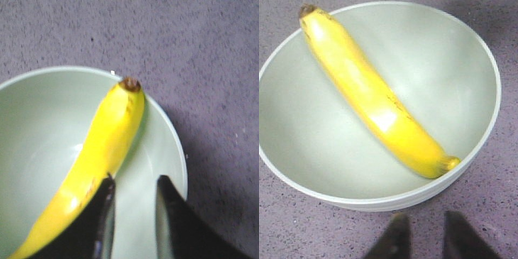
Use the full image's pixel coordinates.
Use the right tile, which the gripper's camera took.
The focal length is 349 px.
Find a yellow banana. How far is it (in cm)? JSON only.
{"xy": [376, 105], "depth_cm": 30.4}
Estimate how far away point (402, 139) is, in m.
0.301
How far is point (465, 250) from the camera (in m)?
0.086
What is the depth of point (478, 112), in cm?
29.2
